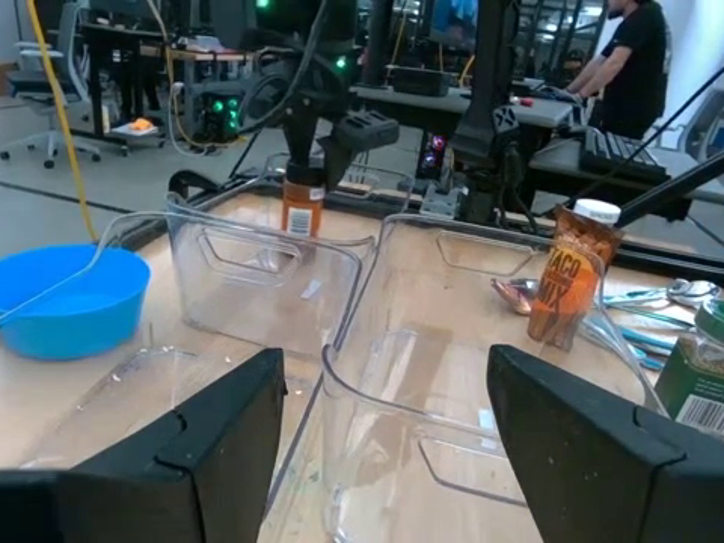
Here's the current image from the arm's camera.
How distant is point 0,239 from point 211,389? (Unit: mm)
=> 2527 millimeters.
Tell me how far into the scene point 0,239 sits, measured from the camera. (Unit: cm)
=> 205.7 centimeters.
